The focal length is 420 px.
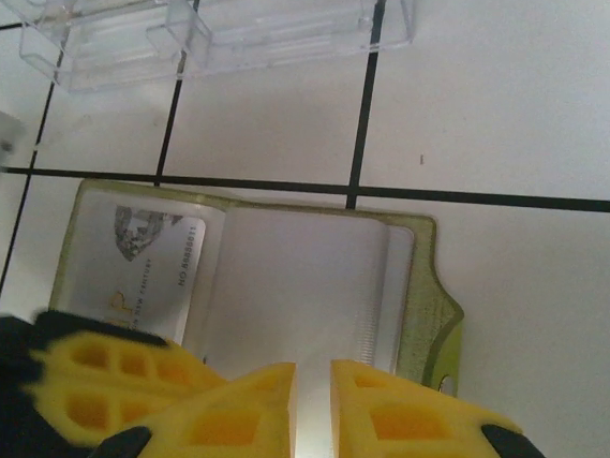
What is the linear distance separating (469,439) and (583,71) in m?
0.13

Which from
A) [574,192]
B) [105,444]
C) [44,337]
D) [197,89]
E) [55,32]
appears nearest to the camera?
[105,444]

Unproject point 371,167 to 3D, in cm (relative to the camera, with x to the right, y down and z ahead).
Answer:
(2.5, -2.3, 16.3)

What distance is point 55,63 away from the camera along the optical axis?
256mm

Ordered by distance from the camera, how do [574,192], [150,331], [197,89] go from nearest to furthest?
[574,192], [150,331], [197,89]

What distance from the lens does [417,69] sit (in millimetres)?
163

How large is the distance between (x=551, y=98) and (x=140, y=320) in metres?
0.18

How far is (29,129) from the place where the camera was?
25.4cm

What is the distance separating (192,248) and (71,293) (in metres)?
0.07

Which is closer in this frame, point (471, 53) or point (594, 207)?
point (594, 207)

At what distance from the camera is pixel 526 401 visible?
129 mm

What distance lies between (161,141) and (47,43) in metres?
0.13

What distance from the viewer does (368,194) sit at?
6.35 inches

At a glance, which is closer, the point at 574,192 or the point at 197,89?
the point at 574,192

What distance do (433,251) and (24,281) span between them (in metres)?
0.22

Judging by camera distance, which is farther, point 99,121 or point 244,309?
point 99,121

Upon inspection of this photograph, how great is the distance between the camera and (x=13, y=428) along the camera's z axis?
0.288 ft

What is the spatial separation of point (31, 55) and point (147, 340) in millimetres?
234

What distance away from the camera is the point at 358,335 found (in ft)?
0.47

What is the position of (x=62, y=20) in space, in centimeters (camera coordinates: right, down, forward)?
(-15.0, -12.9, 25.9)

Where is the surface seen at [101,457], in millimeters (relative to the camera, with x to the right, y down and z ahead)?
(-28, 31, 57)

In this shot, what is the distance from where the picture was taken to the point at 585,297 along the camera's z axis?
0.13 m

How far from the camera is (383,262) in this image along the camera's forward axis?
0.482 ft
